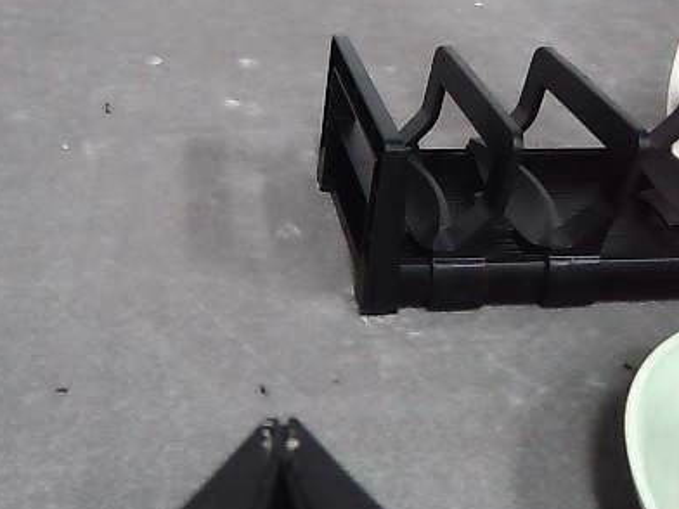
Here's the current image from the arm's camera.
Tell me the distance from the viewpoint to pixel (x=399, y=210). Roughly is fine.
Looks like 0.31 metres.
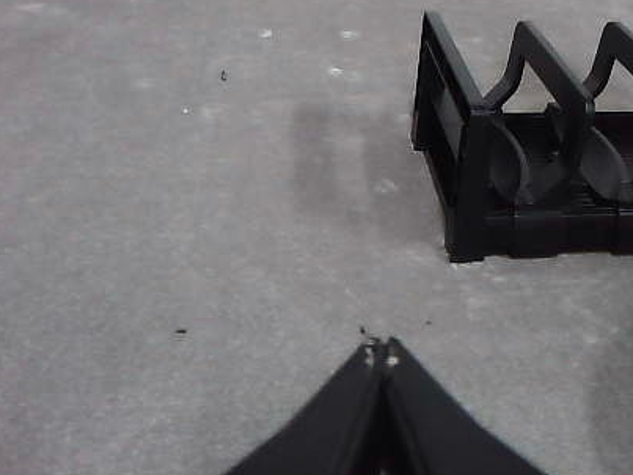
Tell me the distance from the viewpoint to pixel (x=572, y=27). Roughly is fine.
Looks like 0.59 metres.
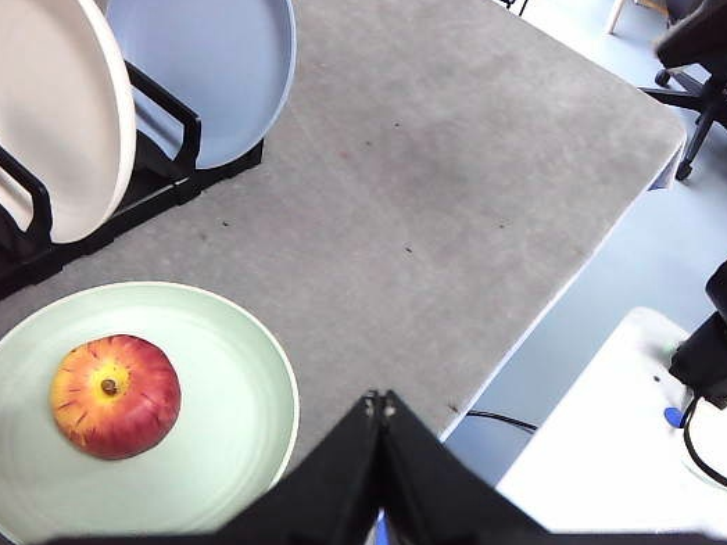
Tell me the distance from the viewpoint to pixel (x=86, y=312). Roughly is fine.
Looks like 0.45 metres.
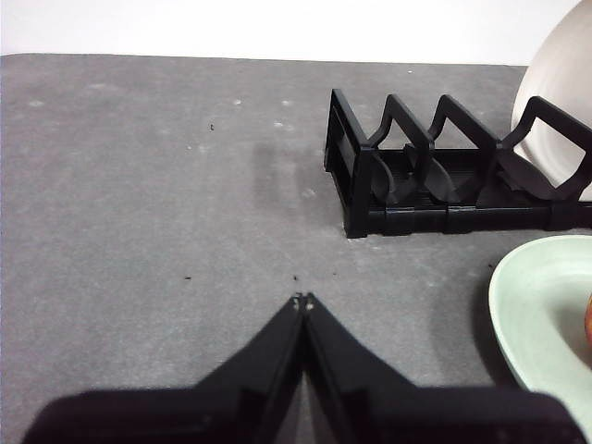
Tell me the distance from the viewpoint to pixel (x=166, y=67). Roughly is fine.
Looks like 0.65 metres.
